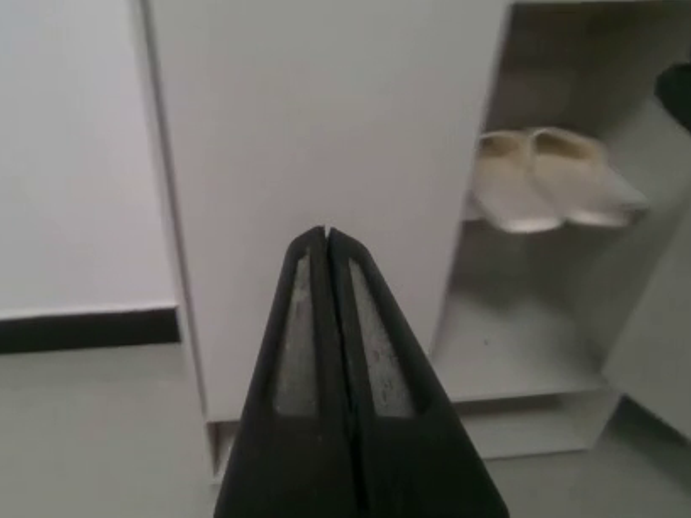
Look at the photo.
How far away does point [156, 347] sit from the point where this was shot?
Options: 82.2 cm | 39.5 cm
82.2 cm
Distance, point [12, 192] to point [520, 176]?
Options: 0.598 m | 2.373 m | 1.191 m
0.598 m
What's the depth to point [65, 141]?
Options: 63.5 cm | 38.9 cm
63.5 cm
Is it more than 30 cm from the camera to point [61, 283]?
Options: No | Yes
Yes
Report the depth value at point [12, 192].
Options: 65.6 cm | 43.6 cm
65.6 cm
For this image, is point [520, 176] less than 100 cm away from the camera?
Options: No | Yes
Yes
